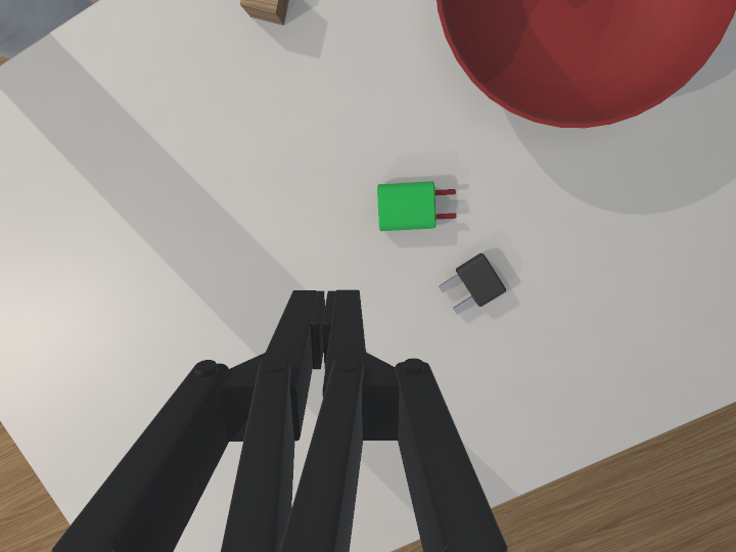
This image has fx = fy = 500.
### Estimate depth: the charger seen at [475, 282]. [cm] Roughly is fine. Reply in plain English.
From the viewpoint of this photo, the charger seen at [475, 282] is 40 cm away.

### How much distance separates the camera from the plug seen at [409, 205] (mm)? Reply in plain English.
The plug seen at [409, 205] sits 391 mm from the camera.

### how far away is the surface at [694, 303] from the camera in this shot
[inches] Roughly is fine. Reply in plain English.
The distance between the lens and the surface at [694, 303] is 16 in.

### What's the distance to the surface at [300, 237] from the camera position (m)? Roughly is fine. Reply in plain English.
The depth of the surface at [300, 237] is 0.42 m.

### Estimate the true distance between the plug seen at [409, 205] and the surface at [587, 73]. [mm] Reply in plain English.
The distance separating the plug seen at [409, 205] and the surface at [587, 73] is roughly 167 mm.

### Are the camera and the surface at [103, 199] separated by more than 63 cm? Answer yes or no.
No

